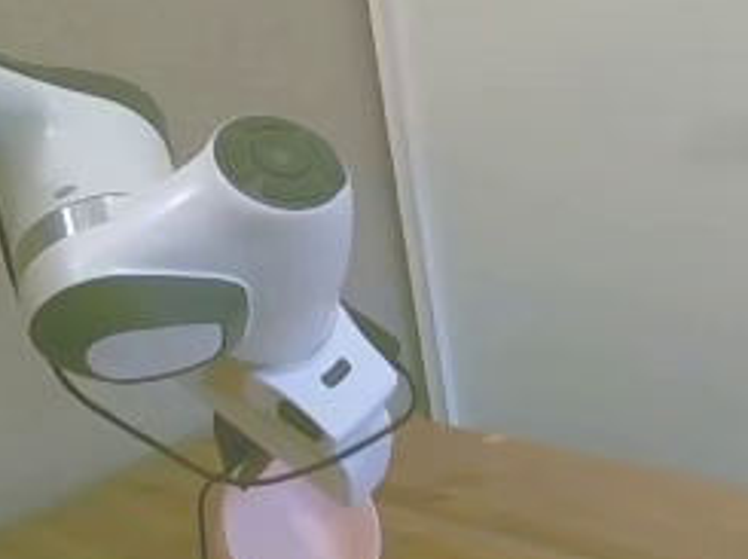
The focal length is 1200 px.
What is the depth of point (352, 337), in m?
0.73
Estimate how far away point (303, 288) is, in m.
0.65
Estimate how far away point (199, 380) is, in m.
0.79
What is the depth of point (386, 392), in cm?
72.3
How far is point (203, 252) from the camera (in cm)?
60.6
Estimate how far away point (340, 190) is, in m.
0.63
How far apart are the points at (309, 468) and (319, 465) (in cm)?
1.3
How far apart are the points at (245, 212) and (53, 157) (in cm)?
11.7
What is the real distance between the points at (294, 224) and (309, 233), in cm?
1.2
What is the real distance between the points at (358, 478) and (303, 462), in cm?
5.3
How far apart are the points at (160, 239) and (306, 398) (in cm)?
14.7
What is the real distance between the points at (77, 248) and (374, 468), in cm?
24.1
